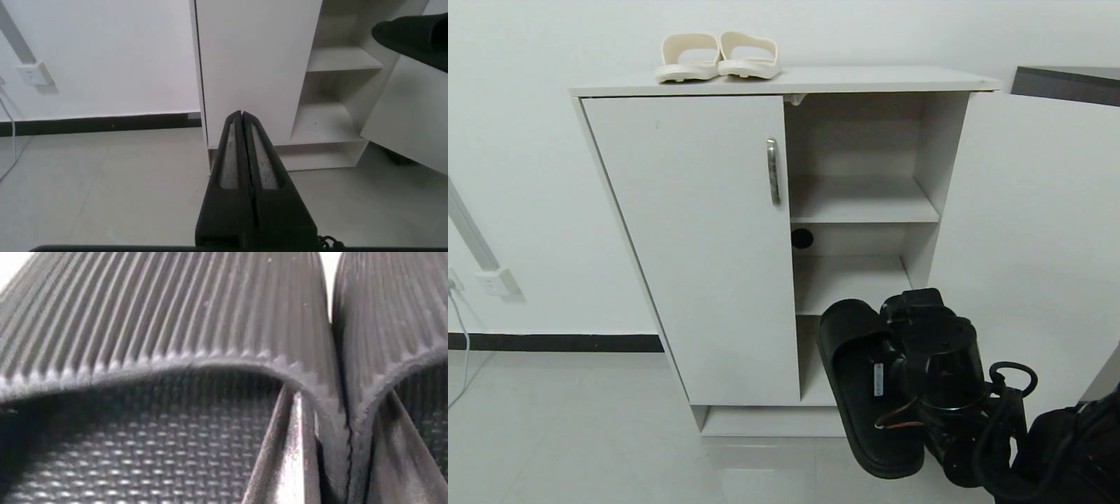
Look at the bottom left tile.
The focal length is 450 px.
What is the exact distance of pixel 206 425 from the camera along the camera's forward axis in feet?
0.384

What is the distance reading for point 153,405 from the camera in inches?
4.77

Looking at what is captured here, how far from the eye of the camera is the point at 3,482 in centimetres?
11.5

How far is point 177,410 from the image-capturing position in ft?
0.395

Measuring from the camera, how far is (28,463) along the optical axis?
11.4 cm

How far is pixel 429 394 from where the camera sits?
11.0 cm
